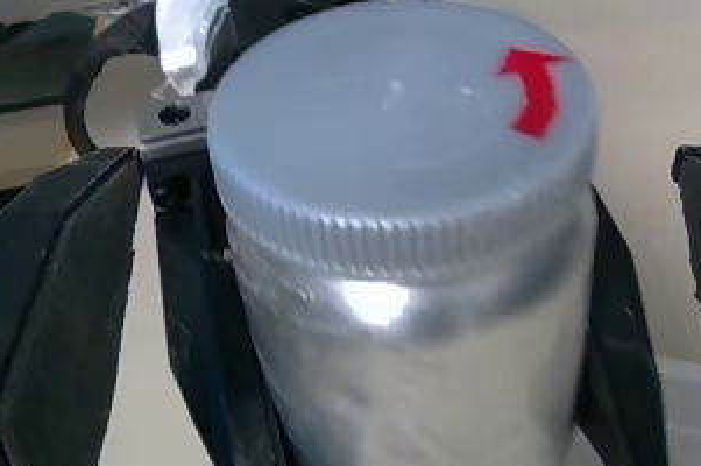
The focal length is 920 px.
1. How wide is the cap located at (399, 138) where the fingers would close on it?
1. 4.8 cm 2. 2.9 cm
1. 4.8 cm
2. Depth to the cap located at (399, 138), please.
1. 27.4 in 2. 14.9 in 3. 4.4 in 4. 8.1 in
3. 4.4 in
